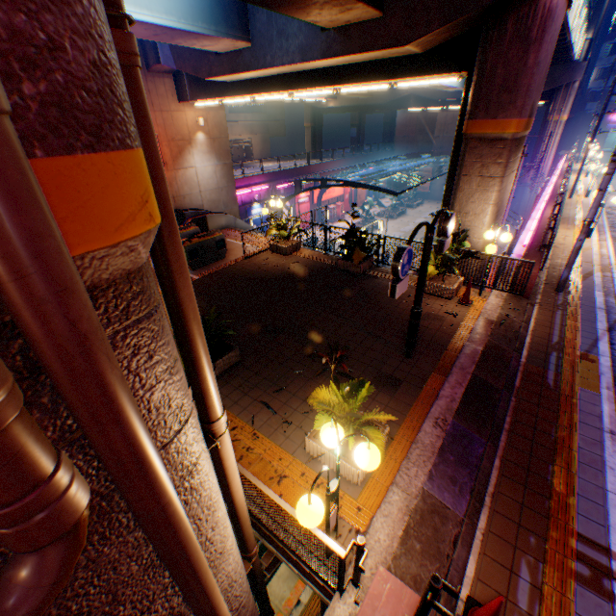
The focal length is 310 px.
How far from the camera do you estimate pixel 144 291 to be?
148cm

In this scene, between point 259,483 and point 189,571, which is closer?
point 189,571

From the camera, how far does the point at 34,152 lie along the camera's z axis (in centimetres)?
95

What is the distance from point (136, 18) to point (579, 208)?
82.1ft

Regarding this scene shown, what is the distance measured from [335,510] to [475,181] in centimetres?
1025

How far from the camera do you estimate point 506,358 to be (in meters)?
7.56

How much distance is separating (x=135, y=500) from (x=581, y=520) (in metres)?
6.25

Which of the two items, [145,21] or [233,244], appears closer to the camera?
[145,21]

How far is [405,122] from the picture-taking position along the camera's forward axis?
4744 cm

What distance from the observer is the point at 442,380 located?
22.4 feet

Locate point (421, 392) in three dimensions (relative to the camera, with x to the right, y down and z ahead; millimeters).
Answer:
(2407, 1792, 6555)

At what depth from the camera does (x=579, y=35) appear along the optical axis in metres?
24.3

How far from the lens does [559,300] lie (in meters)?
10.0

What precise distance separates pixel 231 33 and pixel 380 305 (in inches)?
438

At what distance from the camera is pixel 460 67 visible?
31.2ft

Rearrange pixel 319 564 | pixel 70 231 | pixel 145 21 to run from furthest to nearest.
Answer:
1. pixel 145 21
2. pixel 319 564
3. pixel 70 231

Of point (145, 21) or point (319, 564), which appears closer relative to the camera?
point (319, 564)

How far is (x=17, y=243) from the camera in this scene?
2.51ft

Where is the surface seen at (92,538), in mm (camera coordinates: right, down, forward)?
(-1094, 1172, 1566)

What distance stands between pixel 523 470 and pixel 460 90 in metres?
41.8

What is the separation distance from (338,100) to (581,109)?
44.1 m

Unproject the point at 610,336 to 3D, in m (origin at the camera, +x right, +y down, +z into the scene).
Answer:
(8.50, 0.80, 8.65)

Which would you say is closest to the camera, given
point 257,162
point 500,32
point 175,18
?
point 500,32
